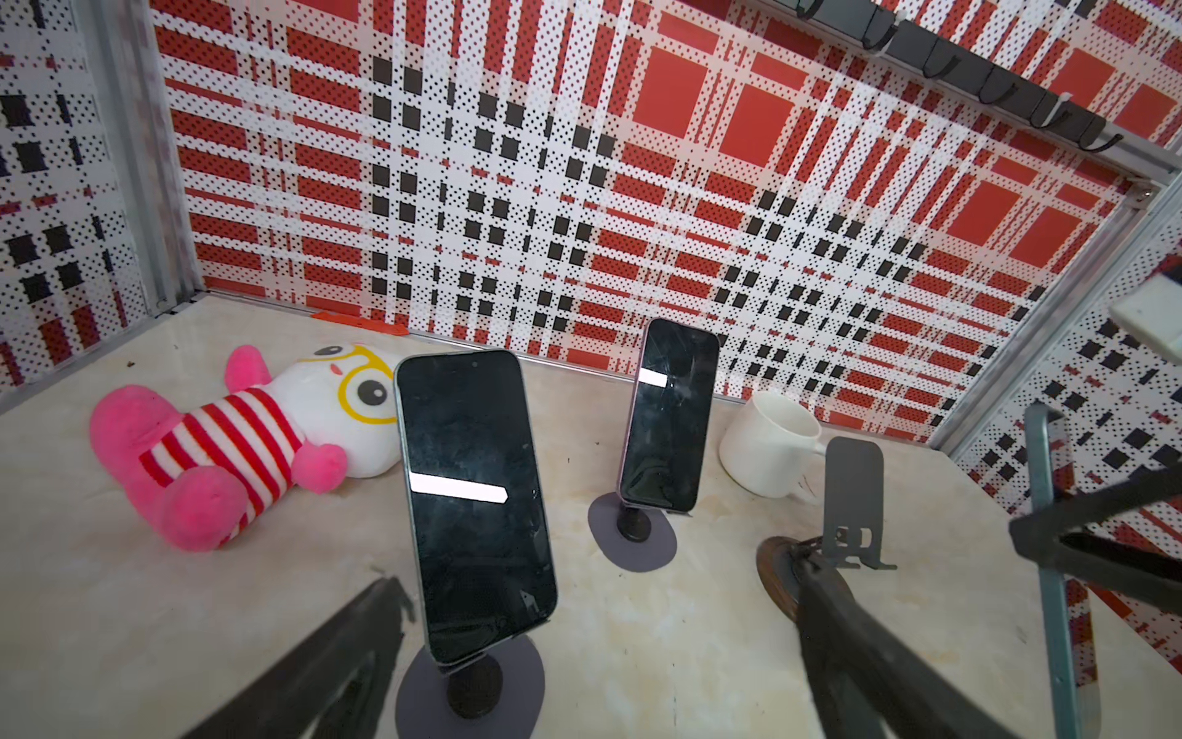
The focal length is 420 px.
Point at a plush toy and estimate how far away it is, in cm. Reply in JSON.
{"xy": [203, 468], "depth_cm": 24.4}
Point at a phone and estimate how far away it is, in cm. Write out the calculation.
Position in the image: (474, 488)
Endpoints: (411, 514), (541, 497)
Apparent size = sqrt((541 - 411)^2 + (514 - 497)^2) = 131 px
Actual size: about 7.0 cm
Depth = focal length * actual size / apparent size = 420 * 7.0 / 131 = 22.4 cm
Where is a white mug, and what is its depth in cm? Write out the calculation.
Position in the image: (773, 435)
Endpoints: (741, 485), (801, 406)
Apparent size = sqrt((801 - 741)^2 + (485 - 406)^2) = 99 px
Actual size: about 11.6 cm
Depth = focal length * actual size / apparent size = 420 * 11.6 / 99 = 49.2 cm
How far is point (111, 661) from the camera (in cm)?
22.0
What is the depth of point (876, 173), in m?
0.545
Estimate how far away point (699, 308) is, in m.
0.633
